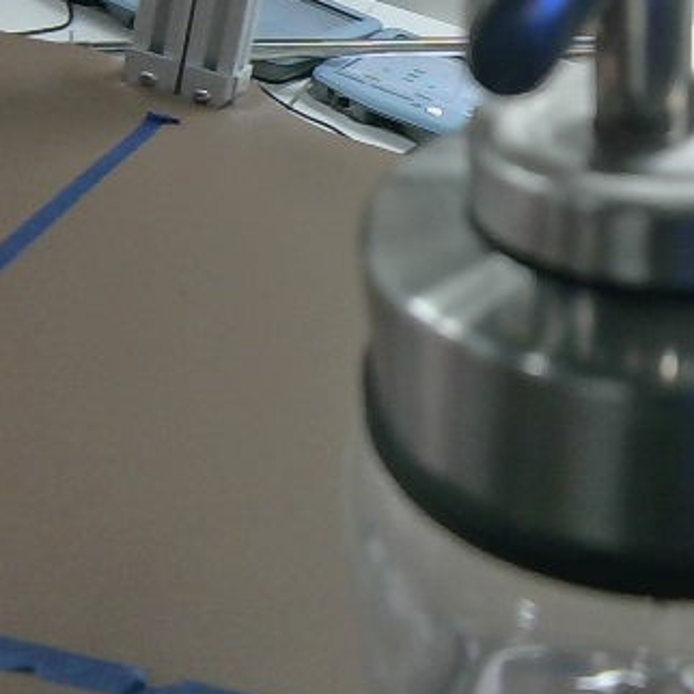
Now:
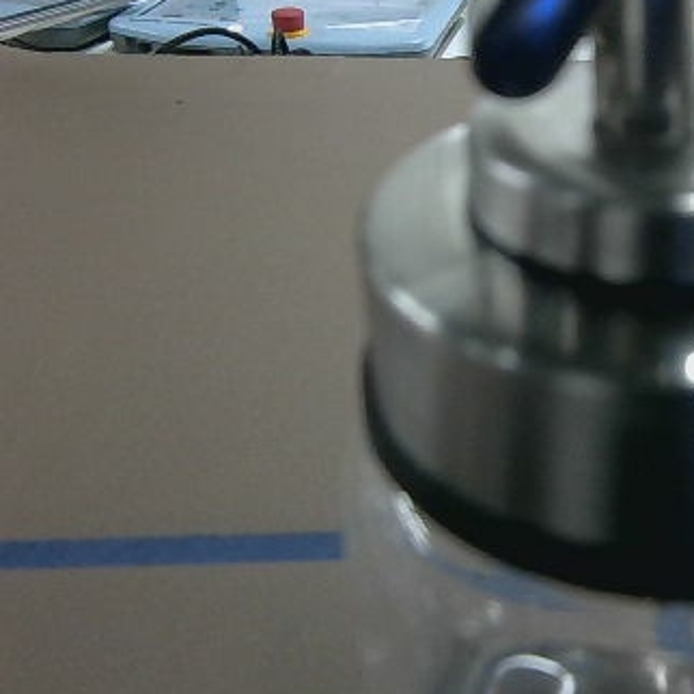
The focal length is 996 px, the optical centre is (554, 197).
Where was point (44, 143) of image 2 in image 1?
[355, 247]
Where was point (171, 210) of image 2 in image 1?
hidden
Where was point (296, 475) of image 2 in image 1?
out of view
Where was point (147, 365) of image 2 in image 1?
hidden
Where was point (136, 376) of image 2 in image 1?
hidden
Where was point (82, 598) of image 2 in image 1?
out of view
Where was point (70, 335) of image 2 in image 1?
hidden
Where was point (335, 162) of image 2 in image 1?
hidden
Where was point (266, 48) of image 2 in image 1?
hidden
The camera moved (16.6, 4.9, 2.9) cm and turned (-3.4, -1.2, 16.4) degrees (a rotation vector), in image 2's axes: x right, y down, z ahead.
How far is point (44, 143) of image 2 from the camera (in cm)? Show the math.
Match in image 1: (355, 247)
Lens distortion: small
With the camera's turn undone = (355, 247) rotated by (3.4, 1.2, -16.4) degrees = (391, 239)
Parallax in x = 391 − 44 = 347 px
Pixels from centre = 391 − 554 = -163 px
Depth = (focal length × move right − pixels from centre × move ahead) / parallax = (996 × 16.6 − (-163) × 2.9) / 347 = (16533.6 − (-472.7)) / 347 = 17006.3 / 347 = 49.0 cm
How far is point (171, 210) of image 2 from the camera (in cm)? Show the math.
Match in image 1: hidden, so can't triangulate
Depth by eye ≈ 43.7 cm
